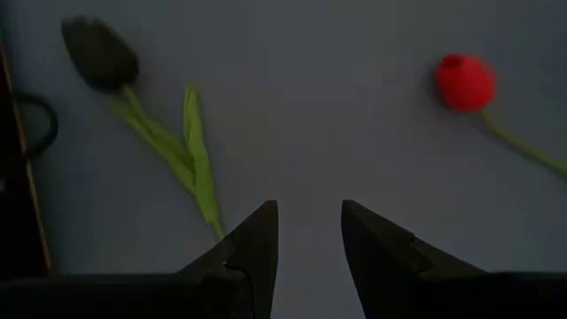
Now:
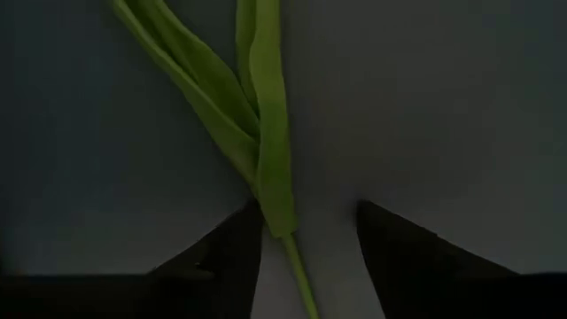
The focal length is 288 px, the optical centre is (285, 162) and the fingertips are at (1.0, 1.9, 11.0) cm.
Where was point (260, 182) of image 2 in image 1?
[197, 191]
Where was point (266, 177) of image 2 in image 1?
[200, 188]
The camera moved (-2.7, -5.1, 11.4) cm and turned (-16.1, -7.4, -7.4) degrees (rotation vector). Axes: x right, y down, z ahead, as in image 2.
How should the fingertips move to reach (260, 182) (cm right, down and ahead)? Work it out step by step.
Match in image 1: (197, 191)
Lens distortion: small
Without the rotation = (197, 191) rotated by (16.1, 7.4, 7.4) degrees = (238, 101)
Parallax in y = 101 - 182 = -81 px
Pixels from centre = 101 - 162 = -61 px
Depth = (focal length × move down - pixels from centre × move ahead) / parallax = (288 × (-5.1) - (-61) × 11.4) / (-81) = (-1468.8 - (-695.4)) / (-81) = -773.4 / (-81) = 9.5 cm
Right of the camera = (x - centre x) × depth / focal length = (260 - 285) × 9.5 / 288 = -0.8 cm
Down from the camera = (y - centre y) × depth / focal length = (182 - 162) × 9.5 / 288 = 0.7 cm
From the fingertips = (right, down, depth) - fingertips = (-0.8, 0.7, 9.5) - (1.0, 1.9, 11.0) = (-1.8, -1.2, -1.5) cm
Would the fingertips close on that exact spot? maybe
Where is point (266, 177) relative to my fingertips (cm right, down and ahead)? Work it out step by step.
Match in image 1: (200, 188)
Lens distortion: small
Without the rotation = (200, 188) rotated by (16.1, 7.4, 7.4) degrees = (241, 98)
Parallax in y = 98 - 177 = -79 px
Pixels from centre = 98 - 162 = -64 px
Depth = (focal length × move down - pixels from centre × move ahead) / parallax = (288 × (-5.1) - (-64) × 11.4) / (-79) = (-1468.8 - (-729.6)) / (-79) = -739.2 / (-79) = 9.4 cm
Right of the camera = (x - centre x) × depth / focal length = (266 - 285) × 9.4 / 288 = -0.6 cm
Down from the camera = (y - centre y) × depth / focal length = (177 - 162) × 9.4 / 288 = 0.5 cm
From the fingertips = (right, down, depth) - fingertips = (-0.6, 0.5, 9.4) - (1.0, 1.9, 11.0) = (-1.6, -1.4, -1.6) cm
Would the fingertips close on that exact spot? no
